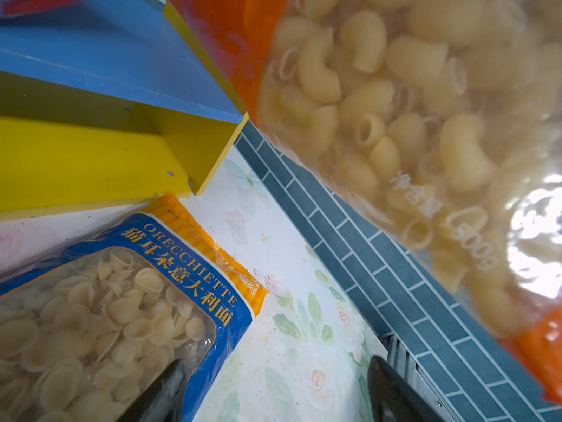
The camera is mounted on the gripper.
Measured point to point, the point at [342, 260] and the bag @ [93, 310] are 0.49 meters apart.
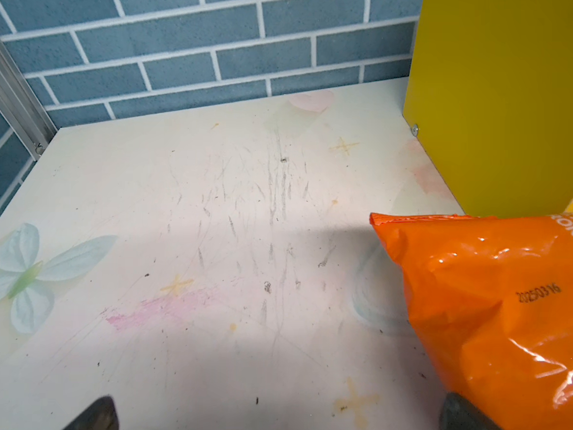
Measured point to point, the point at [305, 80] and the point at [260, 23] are 0.09 meters apart.
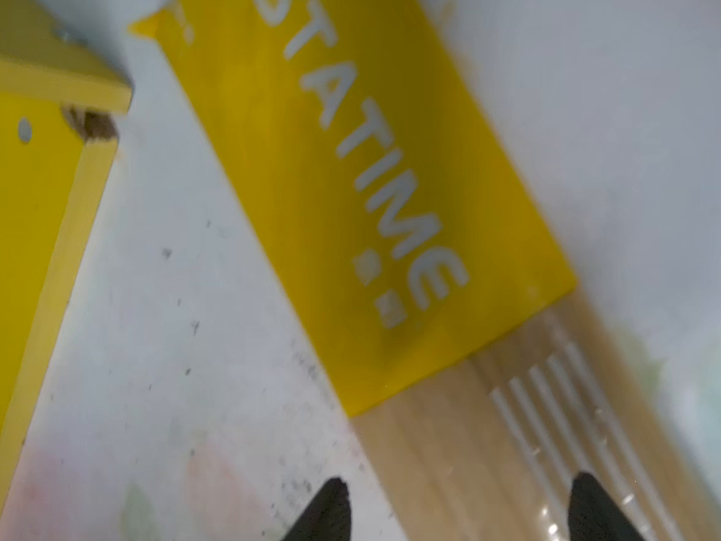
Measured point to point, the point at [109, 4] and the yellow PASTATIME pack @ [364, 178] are 0.13 meters apart.
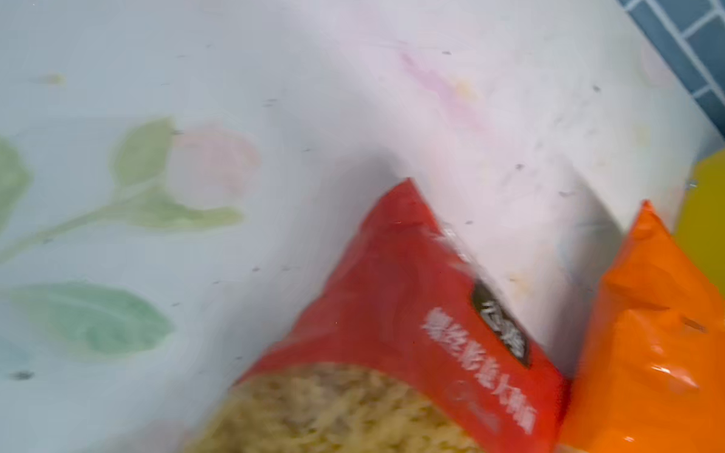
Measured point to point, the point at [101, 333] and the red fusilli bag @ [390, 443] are 0.13 meters apart.
